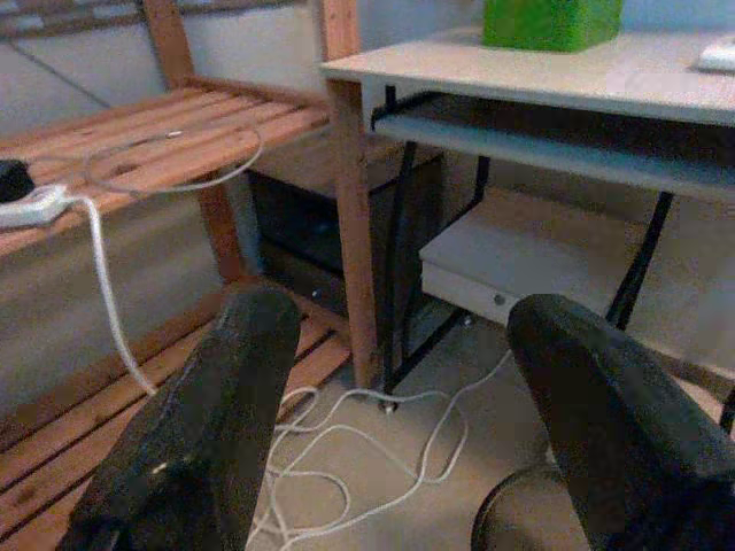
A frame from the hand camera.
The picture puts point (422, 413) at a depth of 95.9 cm.
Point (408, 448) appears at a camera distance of 90.4 cm.
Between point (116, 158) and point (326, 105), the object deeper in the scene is point (326, 105).
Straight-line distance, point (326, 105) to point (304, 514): 68.7 cm.
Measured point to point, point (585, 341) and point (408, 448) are 89.1 cm apart.
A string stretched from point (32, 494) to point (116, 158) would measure 53.8 cm.
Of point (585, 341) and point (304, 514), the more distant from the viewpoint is point (304, 514).
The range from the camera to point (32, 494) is 70.4 cm.
